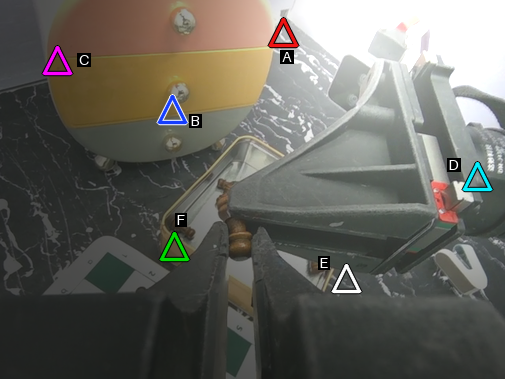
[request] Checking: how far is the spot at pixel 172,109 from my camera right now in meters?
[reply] 0.372
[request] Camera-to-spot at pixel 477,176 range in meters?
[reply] 0.140
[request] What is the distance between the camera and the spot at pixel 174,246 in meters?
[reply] 0.352
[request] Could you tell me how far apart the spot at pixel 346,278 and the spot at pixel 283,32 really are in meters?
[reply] 0.565
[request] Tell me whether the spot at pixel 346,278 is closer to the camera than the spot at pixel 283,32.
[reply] Yep.
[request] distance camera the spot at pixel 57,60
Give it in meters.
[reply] 0.281
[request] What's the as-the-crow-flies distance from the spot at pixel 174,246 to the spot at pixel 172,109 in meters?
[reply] 0.148
